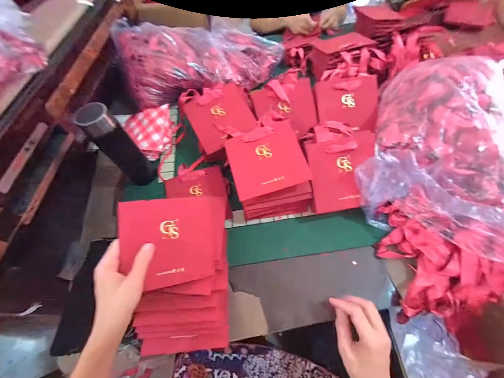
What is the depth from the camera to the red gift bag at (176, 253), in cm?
36.8
